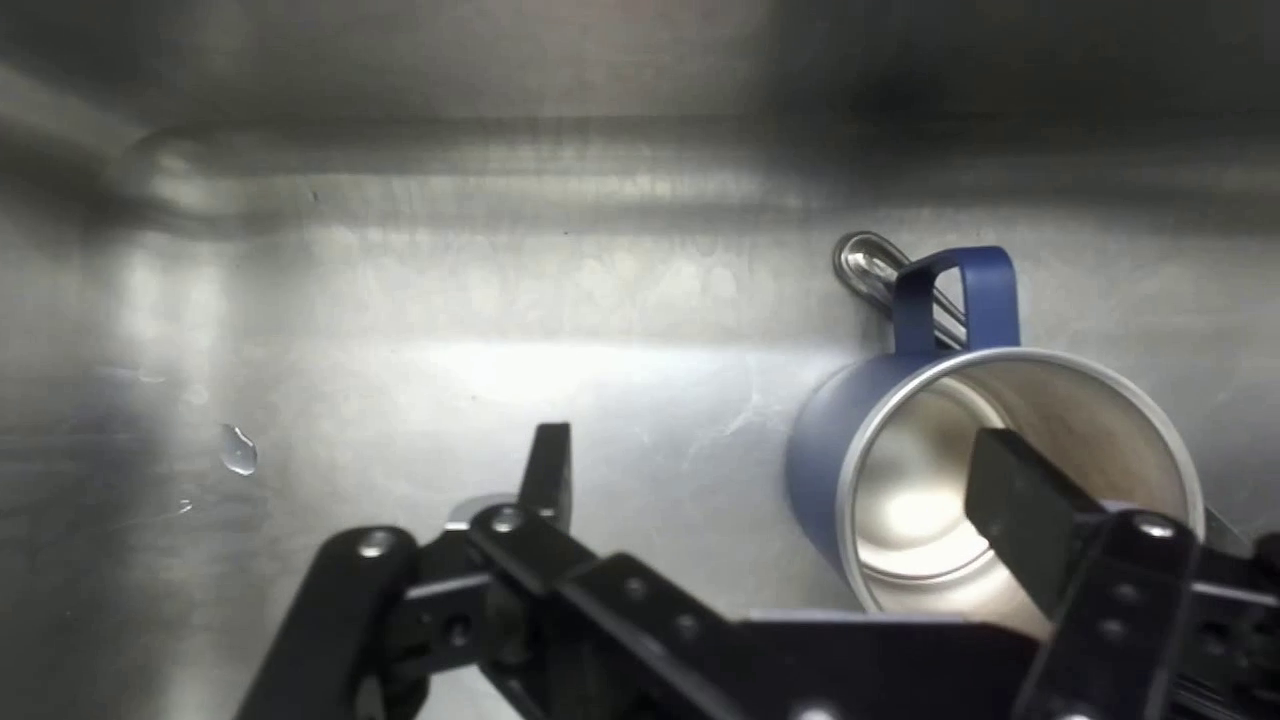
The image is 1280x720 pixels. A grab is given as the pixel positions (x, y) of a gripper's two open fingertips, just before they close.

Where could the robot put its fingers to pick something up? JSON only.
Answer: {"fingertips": [[965, 412], [987, 217]]}

